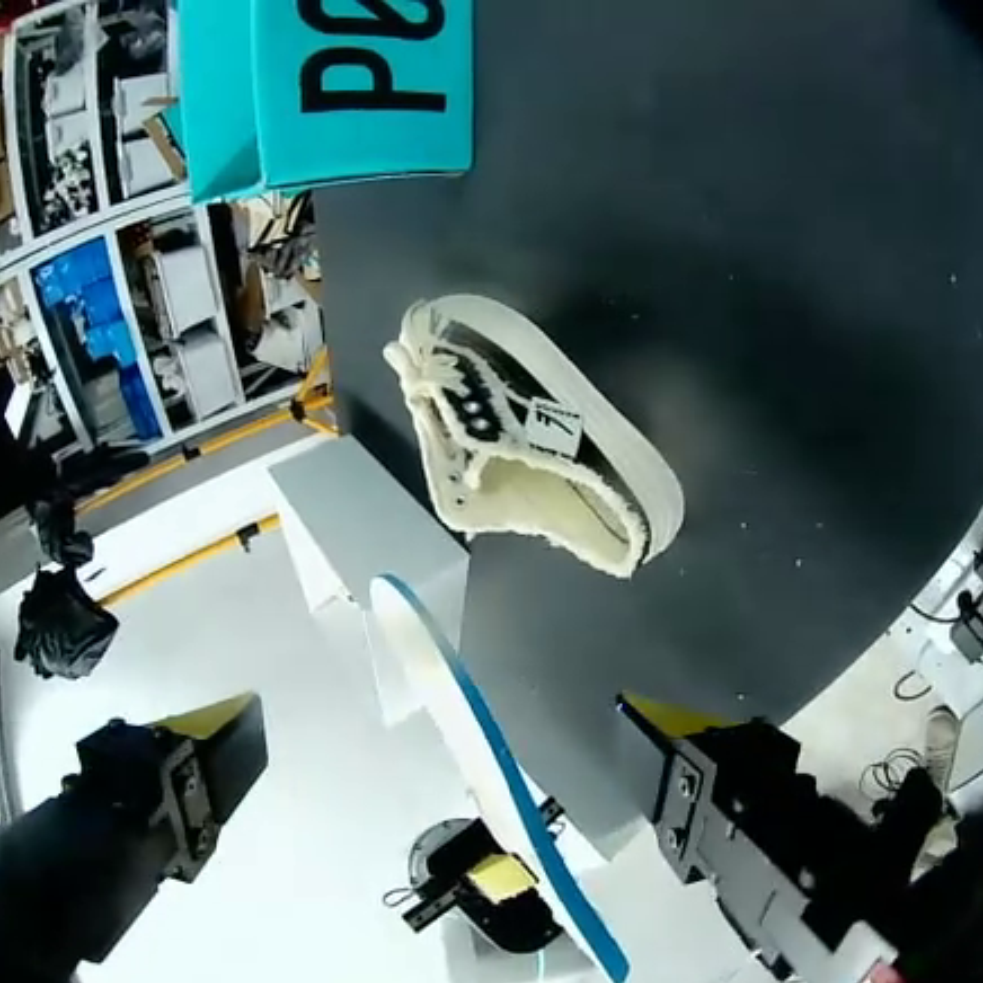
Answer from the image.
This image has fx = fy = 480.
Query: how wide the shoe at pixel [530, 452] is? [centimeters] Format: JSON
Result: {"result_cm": 13.6}
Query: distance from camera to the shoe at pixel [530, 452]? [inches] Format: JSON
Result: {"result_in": 10.1}
